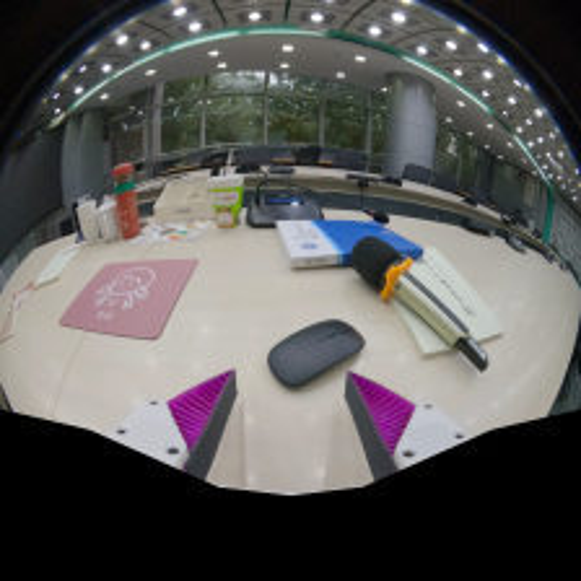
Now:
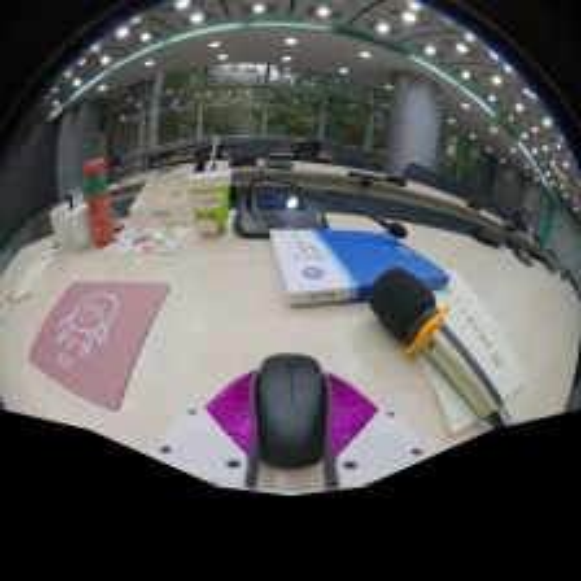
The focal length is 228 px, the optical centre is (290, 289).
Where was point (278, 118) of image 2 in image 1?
[279, 123]
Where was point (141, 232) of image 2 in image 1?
[164, 226]
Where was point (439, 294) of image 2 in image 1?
[415, 263]
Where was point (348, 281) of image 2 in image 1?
[336, 250]
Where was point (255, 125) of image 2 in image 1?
[256, 132]
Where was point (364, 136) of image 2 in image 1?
[364, 139]
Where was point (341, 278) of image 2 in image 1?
[330, 249]
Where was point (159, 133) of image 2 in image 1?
[162, 141]
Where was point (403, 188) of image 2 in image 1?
[399, 187]
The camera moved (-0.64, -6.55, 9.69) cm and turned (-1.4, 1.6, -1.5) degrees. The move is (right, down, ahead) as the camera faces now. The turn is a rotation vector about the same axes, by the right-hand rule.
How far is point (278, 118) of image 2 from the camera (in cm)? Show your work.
Match in image 1: (279, 123)
Lens distortion: too large to triangulate
Depth by eye ≈ 388.9 cm
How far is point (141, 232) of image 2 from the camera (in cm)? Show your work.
Match in image 1: (164, 226)
Lens distortion: too large to triangulate
Depth by eye ≈ 46.7 cm
